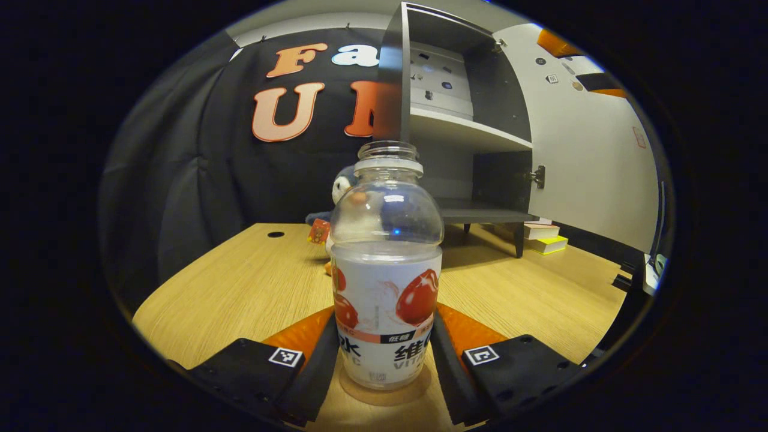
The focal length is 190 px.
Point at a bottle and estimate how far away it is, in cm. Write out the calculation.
Position in the image: (387, 228)
Edges: (331, 261), (440, 269)
Span in pixels = √((440 − 331)² + (269 − 261)²) = 109 px
Actual span ≈ 5.5 cm
Distance from the camera = focal length × actual span / span in pixels = 190 × 5.5 / 109 = 9.6 cm
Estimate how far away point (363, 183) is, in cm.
10.5
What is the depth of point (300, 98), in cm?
58.3
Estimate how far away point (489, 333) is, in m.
0.079
